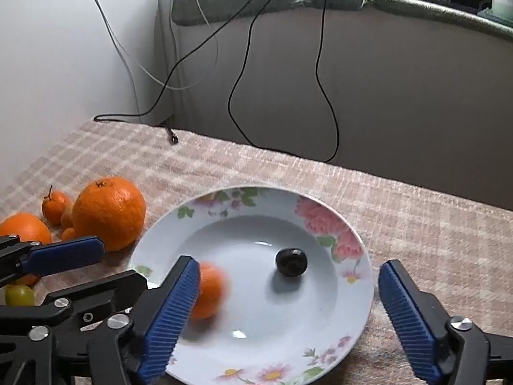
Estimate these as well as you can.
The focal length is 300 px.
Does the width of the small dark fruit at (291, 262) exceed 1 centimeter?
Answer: Yep
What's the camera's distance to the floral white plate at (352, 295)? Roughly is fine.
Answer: 19 centimeters
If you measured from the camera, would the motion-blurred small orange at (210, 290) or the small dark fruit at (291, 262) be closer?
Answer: The motion-blurred small orange
